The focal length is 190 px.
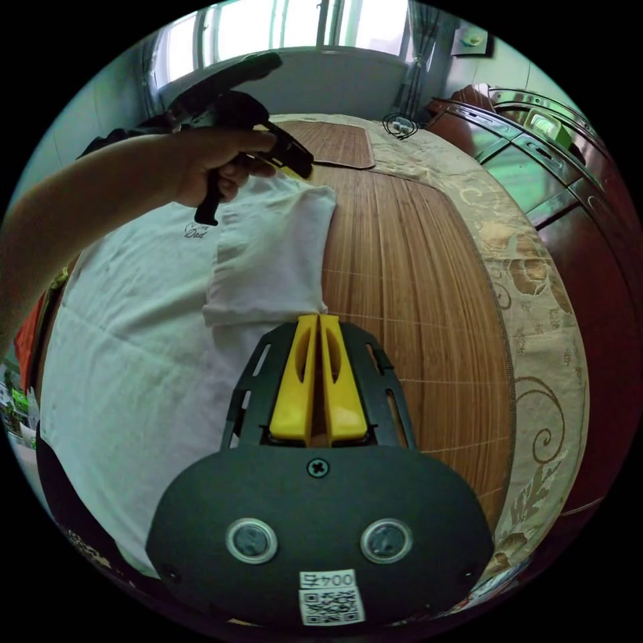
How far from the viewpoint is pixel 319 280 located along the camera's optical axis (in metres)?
0.18

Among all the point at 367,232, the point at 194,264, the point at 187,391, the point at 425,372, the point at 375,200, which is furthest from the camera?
the point at 375,200

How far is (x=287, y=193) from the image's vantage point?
10.24 inches

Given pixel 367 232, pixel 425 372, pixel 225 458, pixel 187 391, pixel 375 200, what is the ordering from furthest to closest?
pixel 375 200 → pixel 367 232 → pixel 425 372 → pixel 187 391 → pixel 225 458

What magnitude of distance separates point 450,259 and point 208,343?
13.02 inches

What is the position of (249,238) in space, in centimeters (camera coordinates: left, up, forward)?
(9.6, 11.5, 21.6)

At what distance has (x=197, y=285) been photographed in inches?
7.20

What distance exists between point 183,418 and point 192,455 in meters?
0.04

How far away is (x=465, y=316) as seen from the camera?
193 millimetres

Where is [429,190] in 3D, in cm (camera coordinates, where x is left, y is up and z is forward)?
(-24.5, 31.3, 31.9)

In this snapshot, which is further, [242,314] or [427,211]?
[427,211]

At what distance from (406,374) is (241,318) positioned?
0.541 feet

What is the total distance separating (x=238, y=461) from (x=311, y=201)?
0.977ft

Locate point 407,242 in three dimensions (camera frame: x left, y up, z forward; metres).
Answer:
(-0.121, 0.121, 0.236)

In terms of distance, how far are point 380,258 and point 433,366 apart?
142 mm

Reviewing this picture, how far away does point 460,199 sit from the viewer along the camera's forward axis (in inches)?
12.02

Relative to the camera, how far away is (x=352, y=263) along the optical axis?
0.21 meters

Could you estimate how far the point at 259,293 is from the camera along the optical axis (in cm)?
17.7

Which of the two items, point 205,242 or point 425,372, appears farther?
point 205,242

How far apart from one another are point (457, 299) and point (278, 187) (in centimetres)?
33.4

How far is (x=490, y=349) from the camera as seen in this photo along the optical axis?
0.18 metres

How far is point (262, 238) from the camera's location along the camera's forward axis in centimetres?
21.6

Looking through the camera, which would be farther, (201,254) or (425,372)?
(201,254)
